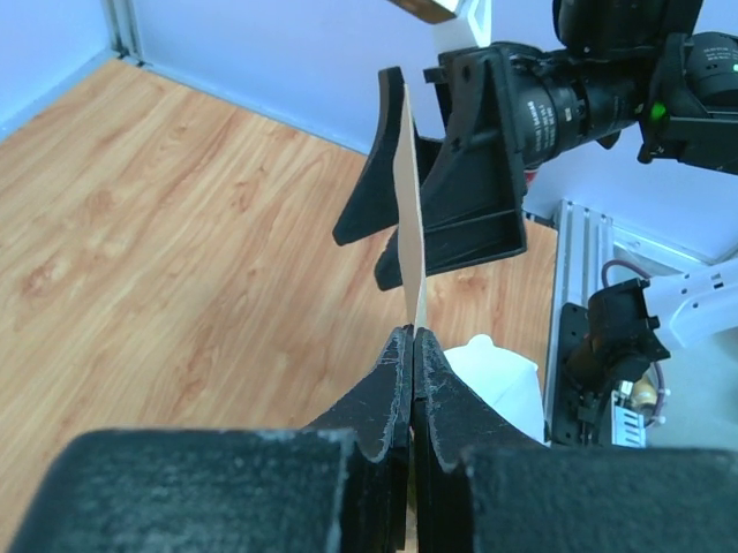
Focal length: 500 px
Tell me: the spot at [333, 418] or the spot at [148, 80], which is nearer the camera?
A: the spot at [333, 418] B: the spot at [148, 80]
A
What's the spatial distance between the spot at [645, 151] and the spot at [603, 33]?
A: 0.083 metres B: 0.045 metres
A
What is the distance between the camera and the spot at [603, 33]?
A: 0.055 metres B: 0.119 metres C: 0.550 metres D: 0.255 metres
D
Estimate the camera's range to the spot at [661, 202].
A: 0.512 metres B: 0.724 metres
B
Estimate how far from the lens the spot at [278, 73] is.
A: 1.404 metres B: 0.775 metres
B
